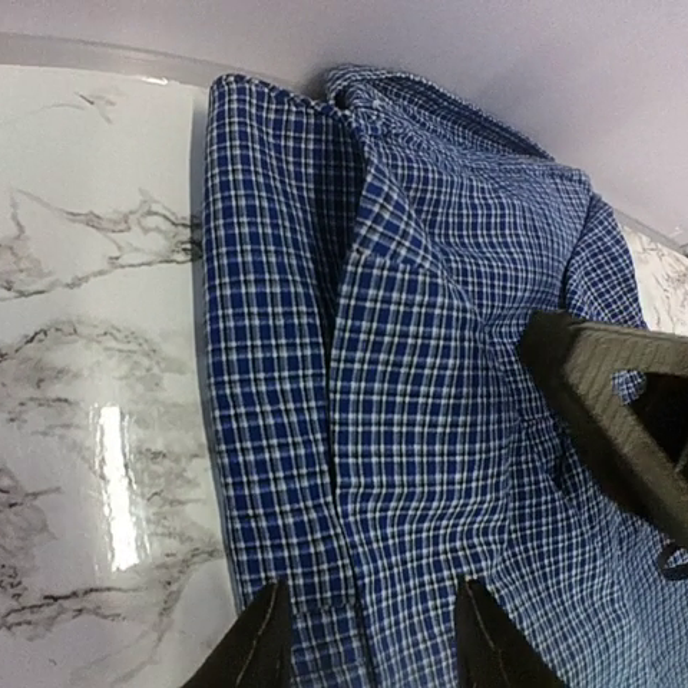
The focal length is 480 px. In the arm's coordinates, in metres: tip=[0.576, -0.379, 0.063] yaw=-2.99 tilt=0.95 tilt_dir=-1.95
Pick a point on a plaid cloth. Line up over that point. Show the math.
Plaid cloth: at (390, 232)
Spot straight below the gripper: (291, 584)
Error right in the image: about 0.022 m
Error up in the image: about 0.108 m
Image right, in the arm's axes = (cos(yaw), sin(yaw)) = (cos(-2.99), sin(-2.99)) = (-0.989, -0.151)
Image up, in the arm's axes = (-sin(yaw), cos(yaw)) = (0.151, -0.989)
Move = error right * image right + error up * image up = 0.022 * (-0.989, -0.151) + 0.108 * (0.151, -0.989) = (-0.005, -0.110) m
New position = tip + move = (0.576, -0.379) + (-0.005, -0.110) = (0.571, -0.489) m
Distance to move = sqrt((-0.005)^2 + (-0.110)^2) = 0.110 m
Lined up already (within 0.02 m)? 0.110 >= 0.02, so no
